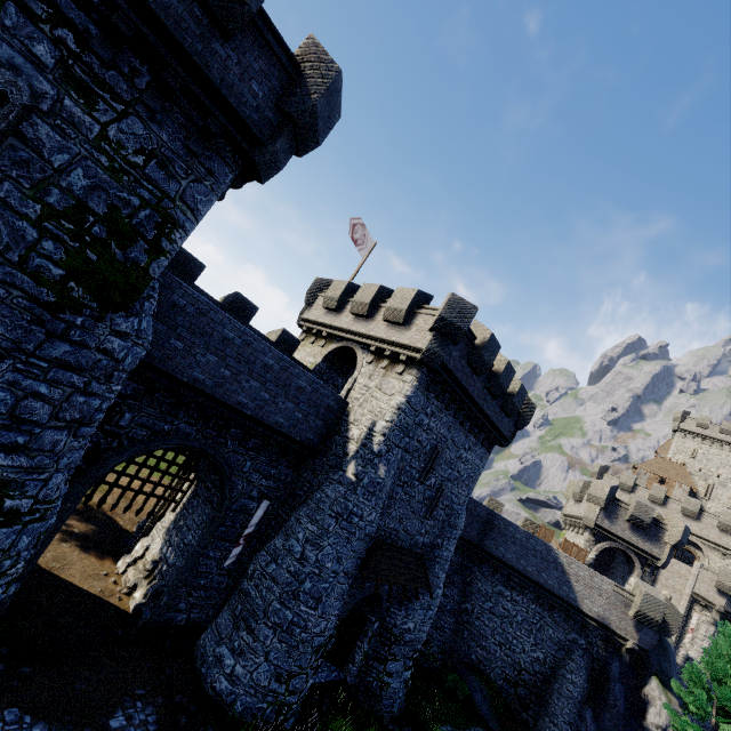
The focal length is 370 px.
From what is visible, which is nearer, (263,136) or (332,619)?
(263,136)

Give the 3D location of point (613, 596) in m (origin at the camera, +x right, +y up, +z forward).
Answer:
(15.93, -14.83, 23.44)

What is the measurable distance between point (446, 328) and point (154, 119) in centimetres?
1151

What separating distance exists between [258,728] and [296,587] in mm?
4266

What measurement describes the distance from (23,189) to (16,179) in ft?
0.50

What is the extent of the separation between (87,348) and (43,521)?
390 cm

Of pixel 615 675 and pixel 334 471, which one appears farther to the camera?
pixel 615 675

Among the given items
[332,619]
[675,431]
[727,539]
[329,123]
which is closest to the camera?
[329,123]

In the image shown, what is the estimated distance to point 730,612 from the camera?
33.0 metres

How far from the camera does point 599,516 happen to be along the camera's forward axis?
2850 centimetres

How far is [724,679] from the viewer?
18.0 meters

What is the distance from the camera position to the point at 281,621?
508 inches

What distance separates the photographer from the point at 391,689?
17828 mm

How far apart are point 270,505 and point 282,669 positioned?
5.69 metres

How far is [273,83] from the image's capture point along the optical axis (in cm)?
846

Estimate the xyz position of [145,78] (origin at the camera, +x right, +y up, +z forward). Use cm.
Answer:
(-440, 574, 731)

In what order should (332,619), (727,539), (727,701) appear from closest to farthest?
(332,619), (727,701), (727,539)

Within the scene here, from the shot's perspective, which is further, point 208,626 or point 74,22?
point 208,626

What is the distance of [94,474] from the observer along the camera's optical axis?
36.3ft

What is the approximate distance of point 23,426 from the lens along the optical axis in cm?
707

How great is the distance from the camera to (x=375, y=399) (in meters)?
16.3

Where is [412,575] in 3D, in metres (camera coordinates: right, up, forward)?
(2.29, -10.12, 17.66)

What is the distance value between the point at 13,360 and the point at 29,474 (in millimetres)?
2307
